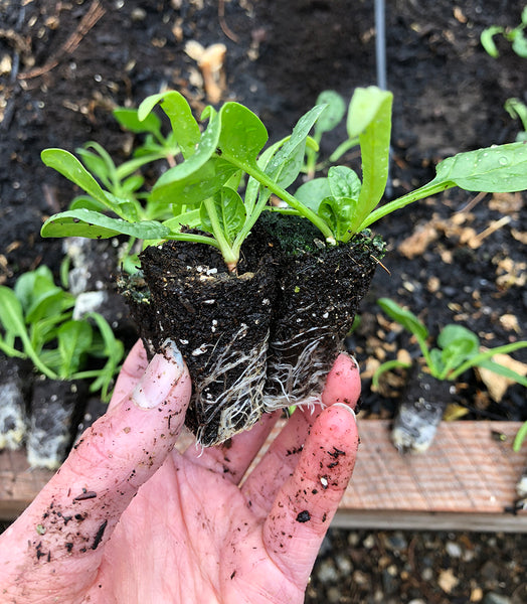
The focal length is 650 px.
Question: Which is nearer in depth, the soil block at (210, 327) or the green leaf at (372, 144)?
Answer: the green leaf

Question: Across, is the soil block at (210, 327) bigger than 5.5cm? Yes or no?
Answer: no

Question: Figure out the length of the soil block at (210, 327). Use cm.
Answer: 5.6cm

